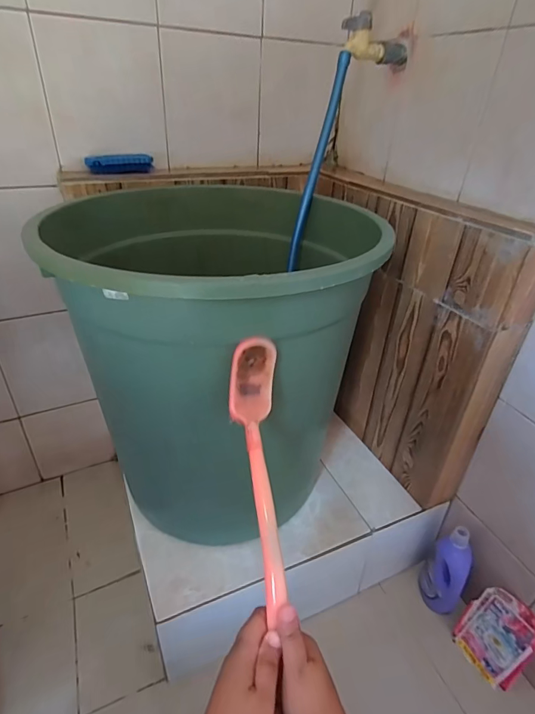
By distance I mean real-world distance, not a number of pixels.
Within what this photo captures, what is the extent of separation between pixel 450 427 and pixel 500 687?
0.461 m

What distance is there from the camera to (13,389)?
2.939 feet

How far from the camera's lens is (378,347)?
816 mm

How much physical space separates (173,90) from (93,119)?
0.155 meters

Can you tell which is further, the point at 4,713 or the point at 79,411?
the point at 79,411

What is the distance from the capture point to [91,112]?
2.311 feet

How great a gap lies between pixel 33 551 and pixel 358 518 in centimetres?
71.0

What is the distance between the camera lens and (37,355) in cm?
88.6

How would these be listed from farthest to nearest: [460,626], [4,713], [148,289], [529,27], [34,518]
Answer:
[34,518] > [460,626] > [4,713] > [529,27] > [148,289]

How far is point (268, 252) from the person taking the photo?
0.819m

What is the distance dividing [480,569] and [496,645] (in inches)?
4.70

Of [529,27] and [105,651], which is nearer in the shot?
[529,27]

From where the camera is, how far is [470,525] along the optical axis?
781 millimetres

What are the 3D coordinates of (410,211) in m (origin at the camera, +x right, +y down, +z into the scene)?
(0.237, -0.242, 0.670)

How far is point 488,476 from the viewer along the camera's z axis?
72.9cm

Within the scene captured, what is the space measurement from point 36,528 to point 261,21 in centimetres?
116.5

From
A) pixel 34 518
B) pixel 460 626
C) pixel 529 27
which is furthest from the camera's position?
pixel 34 518

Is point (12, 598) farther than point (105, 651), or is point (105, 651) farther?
point (12, 598)

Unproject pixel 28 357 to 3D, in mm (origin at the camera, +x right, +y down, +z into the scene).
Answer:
(-521, 1, 879)

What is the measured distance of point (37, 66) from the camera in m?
0.642

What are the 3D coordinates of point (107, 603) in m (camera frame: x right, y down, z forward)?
(-0.316, 0.487, 0.801)

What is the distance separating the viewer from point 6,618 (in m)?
0.780

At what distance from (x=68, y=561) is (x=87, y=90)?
3.039 ft
